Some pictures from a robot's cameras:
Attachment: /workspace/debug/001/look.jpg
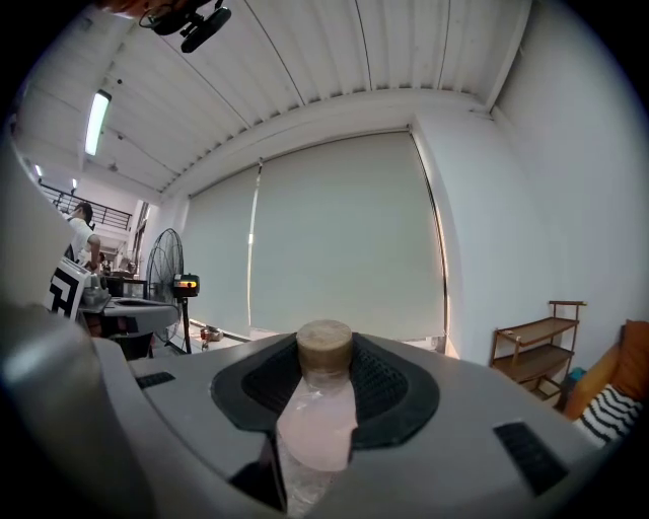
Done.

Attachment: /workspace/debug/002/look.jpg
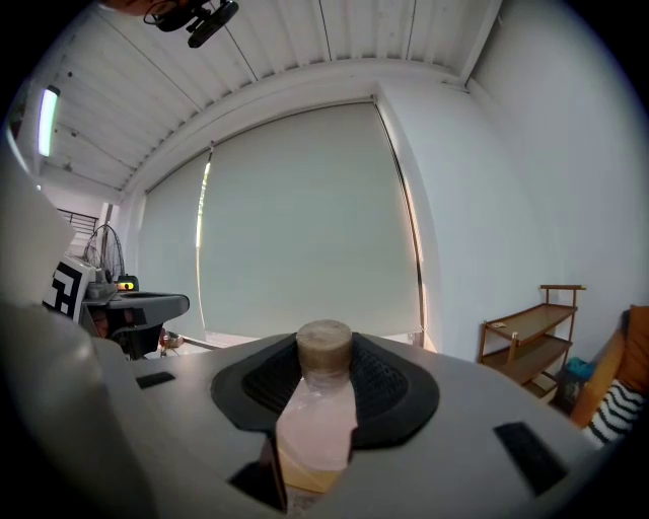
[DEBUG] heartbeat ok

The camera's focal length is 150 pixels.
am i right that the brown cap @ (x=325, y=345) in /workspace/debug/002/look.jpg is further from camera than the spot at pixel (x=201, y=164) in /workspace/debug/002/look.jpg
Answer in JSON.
{"estimate": false}
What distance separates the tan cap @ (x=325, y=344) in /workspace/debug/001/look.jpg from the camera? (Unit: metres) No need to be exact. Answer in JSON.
{"estimate_m": 0.1}
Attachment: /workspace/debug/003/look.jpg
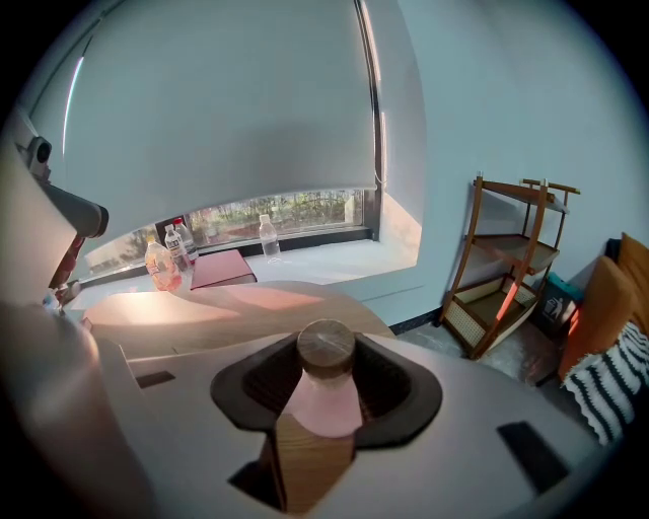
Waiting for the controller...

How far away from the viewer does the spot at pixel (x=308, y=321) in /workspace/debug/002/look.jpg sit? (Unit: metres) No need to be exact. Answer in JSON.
{"estimate_m": 1.0}
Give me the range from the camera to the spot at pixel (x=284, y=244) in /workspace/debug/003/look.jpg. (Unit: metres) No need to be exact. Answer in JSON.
{"estimate_m": 0.7}
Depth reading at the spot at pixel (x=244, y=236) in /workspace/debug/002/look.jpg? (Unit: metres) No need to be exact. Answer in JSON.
{"estimate_m": 1.1}
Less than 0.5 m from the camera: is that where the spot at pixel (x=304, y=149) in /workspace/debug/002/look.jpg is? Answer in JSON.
{"estimate": false}
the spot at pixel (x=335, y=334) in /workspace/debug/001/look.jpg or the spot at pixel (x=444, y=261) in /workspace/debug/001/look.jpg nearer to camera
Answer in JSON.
{"estimate": "spot at pixel (x=335, y=334) in /workspace/debug/001/look.jpg"}
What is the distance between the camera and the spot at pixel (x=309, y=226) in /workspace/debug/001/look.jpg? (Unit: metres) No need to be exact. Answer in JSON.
{"estimate_m": 1.3}
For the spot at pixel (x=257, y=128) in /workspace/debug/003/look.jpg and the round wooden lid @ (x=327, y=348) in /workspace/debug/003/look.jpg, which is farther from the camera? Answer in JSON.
{"estimate": "spot at pixel (x=257, y=128) in /workspace/debug/003/look.jpg"}
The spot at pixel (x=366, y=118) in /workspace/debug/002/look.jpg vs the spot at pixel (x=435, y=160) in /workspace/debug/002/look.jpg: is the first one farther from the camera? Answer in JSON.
{"estimate": true}
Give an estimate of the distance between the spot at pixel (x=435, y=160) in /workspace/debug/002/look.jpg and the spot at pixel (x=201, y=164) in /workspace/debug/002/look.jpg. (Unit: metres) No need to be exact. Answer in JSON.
{"estimate_m": 2.1}
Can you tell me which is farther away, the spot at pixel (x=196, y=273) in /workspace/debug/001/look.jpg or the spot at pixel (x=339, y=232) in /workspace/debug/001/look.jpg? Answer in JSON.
{"estimate": "spot at pixel (x=196, y=273) in /workspace/debug/001/look.jpg"}
